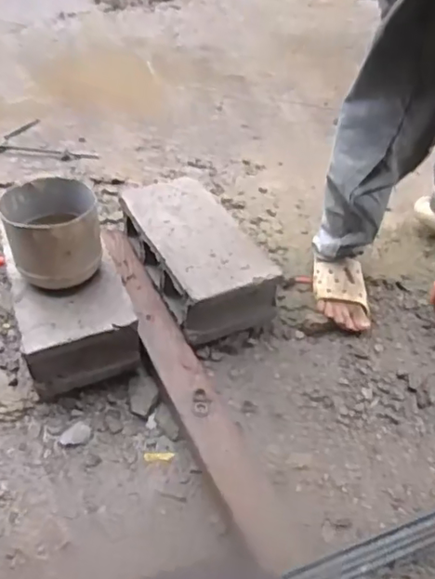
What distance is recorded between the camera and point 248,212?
1.389 m

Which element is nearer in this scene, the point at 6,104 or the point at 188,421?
the point at 188,421

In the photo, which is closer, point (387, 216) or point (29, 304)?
point (29, 304)

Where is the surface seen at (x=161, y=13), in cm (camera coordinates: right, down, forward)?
(-21.4, -104.8, 214.3)

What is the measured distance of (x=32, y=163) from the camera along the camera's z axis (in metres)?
1.536

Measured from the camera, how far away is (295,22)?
2.148m

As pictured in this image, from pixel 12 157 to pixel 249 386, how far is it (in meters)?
0.963

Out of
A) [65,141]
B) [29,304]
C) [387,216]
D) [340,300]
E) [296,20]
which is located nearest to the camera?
[29,304]

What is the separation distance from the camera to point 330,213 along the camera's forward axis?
43.21 inches

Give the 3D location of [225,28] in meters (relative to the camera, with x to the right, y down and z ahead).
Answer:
(0.029, -0.963, 2.085)

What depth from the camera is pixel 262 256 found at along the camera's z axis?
1076mm

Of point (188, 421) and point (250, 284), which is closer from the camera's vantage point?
point (188, 421)

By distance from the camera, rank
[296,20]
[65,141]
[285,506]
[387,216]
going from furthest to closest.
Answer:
[296,20]
[65,141]
[387,216]
[285,506]

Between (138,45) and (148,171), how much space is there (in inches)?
28.78

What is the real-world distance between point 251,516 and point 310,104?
1.380m

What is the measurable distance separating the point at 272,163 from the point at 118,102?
558 millimetres

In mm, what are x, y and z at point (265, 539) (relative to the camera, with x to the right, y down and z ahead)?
(69, 362, 811)

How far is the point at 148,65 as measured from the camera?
1917 mm

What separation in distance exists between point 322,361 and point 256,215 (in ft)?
1.469

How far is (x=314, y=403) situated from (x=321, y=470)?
0.132 metres

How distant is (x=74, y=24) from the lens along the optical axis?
2050 mm

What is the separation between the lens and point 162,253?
1.067 m

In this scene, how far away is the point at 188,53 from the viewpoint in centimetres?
198.2
